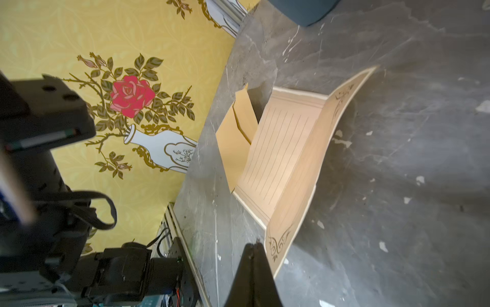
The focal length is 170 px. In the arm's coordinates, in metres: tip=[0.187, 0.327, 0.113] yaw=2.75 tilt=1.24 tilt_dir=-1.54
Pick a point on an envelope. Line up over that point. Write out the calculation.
Envelope: pixel (237, 129)
Spot straight below the gripper: (345, 262)
Offset right in the picture ≈ -0.163 m
Offset up in the picture ≈ 0.242 m
Picture right, in the arm's axes = (cos(yaw), sin(yaw)) = (cos(2.75), sin(2.75)) = (-0.924, 0.382)
Picture up, in the arm's axes = (-sin(yaw), cos(yaw)) = (-0.382, -0.924)
Move = offset right × picture right + offset up × picture up = -0.163 × (-0.924, 0.382) + 0.242 × (-0.382, -0.924) = (0.058, -0.286) m
Target = tip + move = (0.187, 0.327) + (0.058, -0.286) = (0.245, 0.041) m
Distance to move = √(0.058² + (-0.286)²) = 0.292 m
Lined up before the move (within 0.02 m)? 0.292 ≥ 0.02, so no
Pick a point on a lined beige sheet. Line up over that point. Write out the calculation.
Lined beige sheet: pixel (293, 108)
Spot straight below the gripper: (345, 262)
Offset right in the picture ≈ -0.018 m
Offset up in the picture ≈ 0.188 m
Picture right, in the arm's axes = (cos(yaw), sin(yaw)) = (cos(2.75), sin(2.75)) = (-0.924, 0.382)
Picture up, in the arm's axes = (-sin(yaw), cos(yaw)) = (-0.382, -0.924)
Move = offset right × picture right + offset up × picture up = -0.018 × (-0.924, 0.382) + 0.188 × (-0.382, -0.924) = (-0.055, -0.181) m
Target = tip + move = (0.187, 0.327) + (-0.055, -0.181) = (0.132, 0.146) m
Distance to move = √((-0.055)² + (-0.181)²) = 0.189 m
Lined up before the move (within 0.02 m)? 0.189 ≥ 0.02, so no
